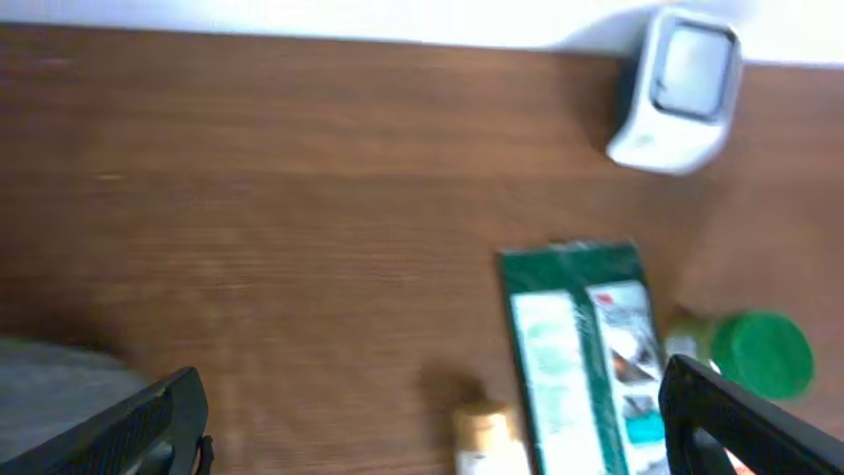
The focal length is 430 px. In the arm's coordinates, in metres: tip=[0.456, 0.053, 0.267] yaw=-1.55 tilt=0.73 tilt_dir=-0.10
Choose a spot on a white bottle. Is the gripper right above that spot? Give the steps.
White bottle: pixel (491, 446)
Where the gripper would land: (383, 364)
Gap right in the picture ~ 0.081 m
Gap up in the picture ~ -0.057 m
Picture right, in the arm's axes = (cos(yaw), sin(yaw)) = (cos(-1.55), sin(-1.55)) = (0.021, -1.000)
Picture up, in the arm's axes = (-sin(yaw), cos(yaw)) = (1.000, 0.021)
Move = gap right * picture right + gap up * picture up = 0.081 * (0.021, -1.000) + (-0.057) * (1.000, 0.021) = (-0.055, -0.082) m
Goal = tip + move = (0.456, 0.053) + (-0.055, -0.082) = (0.401, -0.029) m
Distance to move = sqrt((-0.055)**2 + (-0.082)**2) = 0.099 m
Lined up (within 0.02 m)? 0.099 >= 0.02, so no
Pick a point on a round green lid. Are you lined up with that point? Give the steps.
Round green lid: pixel (762, 358)
Where the gripper would land: (383, 364)
Gap right in the picture ~ 0.280 m
Gap up in the picture ~ 0.008 m
Picture right, in the arm's axes = (cos(yaw), sin(yaw)) = (cos(-1.55), sin(-1.55)) = (0.021, -1.000)
Picture up, in the arm's axes = (-sin(yaw), cos(yaw)) = (1.000, 0.021)
Move = gap right * picture right + gap up * picture up = 0.280 * (0.021, -1.000) + 0.008 * (1.000, 0.021) = (0.014, -0.280) m
Goal = tip + move = (0.456, 0.053) + (0.014, -0.280) = (0.470, -0.227) m
Distance to move = sqrt(0.014**2 + (-0.280)**2) = 0.280 m
Lined up (within 0.02 m)? 0.280 >= 0.02, so no
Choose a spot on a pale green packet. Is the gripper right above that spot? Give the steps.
Pale green packet: pixel (582, 322)
Where the gripper would land: (383, 364)
Gap right in the picture ~ 0.174 m
Gap up in the picture ~ 0.038 m
Picture right, in the arm's axes = (cos(yaw), sin(yaw)) = (cos(-1.55), sin(-1.55)) = (0.021, -1.000)
Picture up, in the arm's axes = (-sin(yaw), cos(yaw)) = (1.000, 0.021)
Move = gap right * picture right + gap up * picture up = 0.174 * (0.021, -1.000) + 0.038 * (1.000, 0.021) = (0.042, -0.173) m
Goal = tip + move = (0.456, 0.053) + (0.042, -0.173) = (0.498, -0.120) m
Distance to move = sqrt(0.042**2 + (-0.173)**2) = 0.178 m
Lined up (within 0.02 m)? 0.178 >= 0.02, so no
